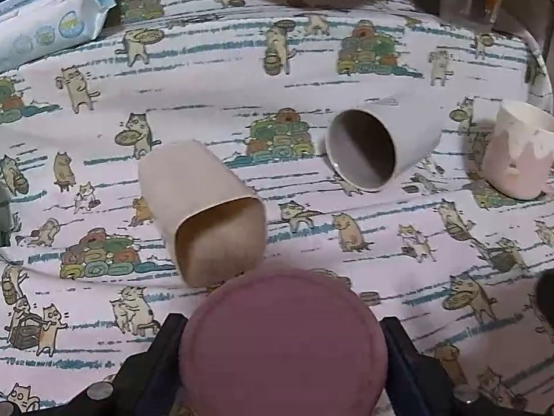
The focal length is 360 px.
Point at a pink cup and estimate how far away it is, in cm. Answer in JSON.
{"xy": [282, 359], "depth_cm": 9.7}
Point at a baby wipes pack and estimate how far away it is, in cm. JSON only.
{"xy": [63, 14], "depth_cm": 23.0}
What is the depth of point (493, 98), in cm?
40.4
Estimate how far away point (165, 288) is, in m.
0.240
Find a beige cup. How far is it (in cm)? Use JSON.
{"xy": [211, 251], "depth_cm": 27.4}
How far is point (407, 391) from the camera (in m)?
0.082
